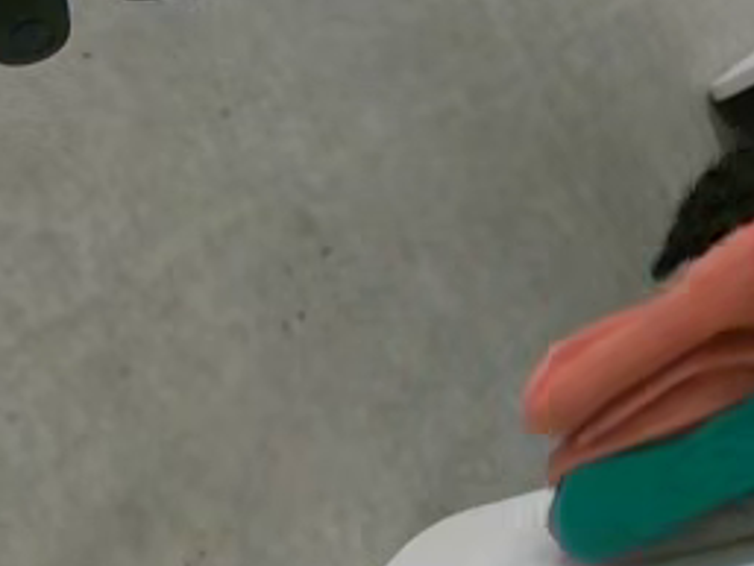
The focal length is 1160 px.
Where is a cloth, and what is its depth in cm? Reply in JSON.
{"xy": [664, 365], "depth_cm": 60.2}
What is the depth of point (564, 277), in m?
1.268
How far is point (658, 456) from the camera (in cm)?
61.5
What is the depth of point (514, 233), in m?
1.219
